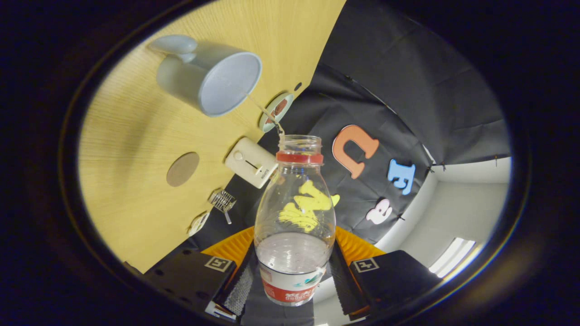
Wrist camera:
Find the bottle. Give the pixel, then the depth in cm. (Use n/a if it's out of view.)
Answer: (294,217), 8.8 centimetres
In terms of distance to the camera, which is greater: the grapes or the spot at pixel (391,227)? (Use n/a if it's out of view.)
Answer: n/a
Find the distance between the spot at pixel (308,198) and the camera.
Answer: It's roughly 9.1 centimetres from the lens.
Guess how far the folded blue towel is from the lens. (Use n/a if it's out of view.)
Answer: n/a
Camera-to-round brown coaster range? (Use n/a if it's out of view.)
Answer: 23.0 centimetres or so.
The spot at pixel (190,126) — depth?
Answer: 18.1 centimetres.
